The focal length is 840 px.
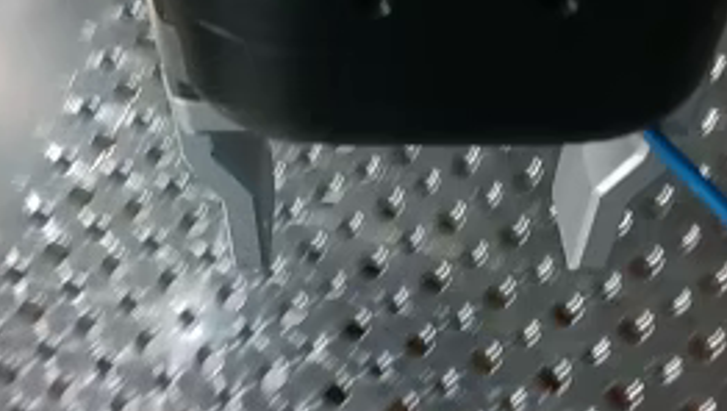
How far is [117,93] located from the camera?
11.50 inches

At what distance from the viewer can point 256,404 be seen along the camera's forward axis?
25.1 cm

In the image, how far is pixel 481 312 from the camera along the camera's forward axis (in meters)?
0.255

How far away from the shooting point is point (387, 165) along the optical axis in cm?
27.4

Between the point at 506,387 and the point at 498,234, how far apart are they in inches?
1.84

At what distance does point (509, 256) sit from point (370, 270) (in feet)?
0.141

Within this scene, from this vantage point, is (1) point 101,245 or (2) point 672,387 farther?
(1) point 101,245

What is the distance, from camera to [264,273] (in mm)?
265

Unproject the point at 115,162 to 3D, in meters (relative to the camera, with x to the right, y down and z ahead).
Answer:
(-0.083, -0.014, 0.282)

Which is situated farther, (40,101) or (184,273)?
(40,101)

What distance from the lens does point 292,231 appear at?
0.269 metres

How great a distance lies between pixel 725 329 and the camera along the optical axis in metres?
0.247

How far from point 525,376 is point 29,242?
0.535 ft

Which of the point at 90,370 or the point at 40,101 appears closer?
the point at 90,370

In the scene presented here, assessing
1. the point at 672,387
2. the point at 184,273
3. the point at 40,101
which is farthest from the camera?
the point at 40,101

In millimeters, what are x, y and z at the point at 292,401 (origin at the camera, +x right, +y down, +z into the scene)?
(-21, 58, 250)

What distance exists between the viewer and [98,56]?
0.975 ft

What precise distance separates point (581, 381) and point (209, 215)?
126mm

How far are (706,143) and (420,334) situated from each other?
10.9 centimetres

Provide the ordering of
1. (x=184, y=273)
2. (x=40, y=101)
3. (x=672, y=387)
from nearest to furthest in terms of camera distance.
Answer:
(x=672, y=387) → (x=184, y=273) → (x=40, y=101)

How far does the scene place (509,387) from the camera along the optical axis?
0.809ft

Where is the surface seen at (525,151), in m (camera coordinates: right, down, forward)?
(0.052, -0.017, 0.272)

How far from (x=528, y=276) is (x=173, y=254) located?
112 millimetres
